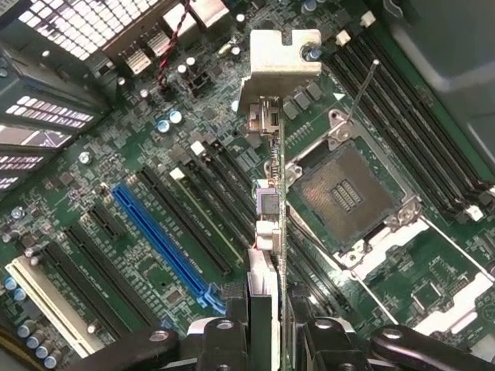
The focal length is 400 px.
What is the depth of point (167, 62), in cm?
26.1
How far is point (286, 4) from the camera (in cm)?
26.4
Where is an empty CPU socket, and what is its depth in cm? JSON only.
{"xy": [345, 195], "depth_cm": 26.8}
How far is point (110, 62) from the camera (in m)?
0.236
